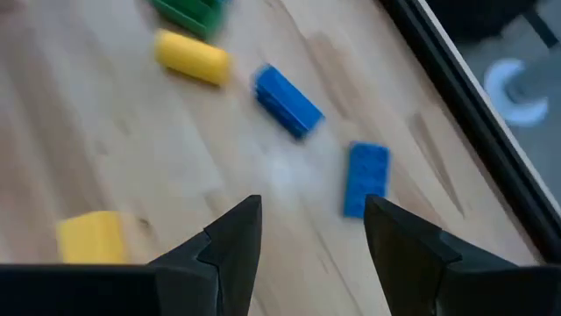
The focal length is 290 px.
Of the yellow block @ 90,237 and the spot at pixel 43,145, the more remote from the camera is the spot at pixel 43,145.
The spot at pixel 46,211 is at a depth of 23.4 cm.
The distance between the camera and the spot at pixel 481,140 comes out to 27.1 cm.
